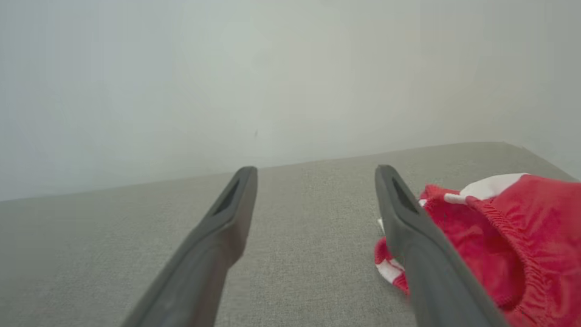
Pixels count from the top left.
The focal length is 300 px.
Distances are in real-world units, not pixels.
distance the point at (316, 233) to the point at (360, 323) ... 9.8 cm
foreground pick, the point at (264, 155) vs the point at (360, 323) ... the point at (360, 323)
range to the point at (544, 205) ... 18.9 cm
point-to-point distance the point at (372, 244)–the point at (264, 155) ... 36.2 cm
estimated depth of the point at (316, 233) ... 29.6 cm
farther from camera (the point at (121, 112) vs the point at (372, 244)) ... the point at (121, 112)
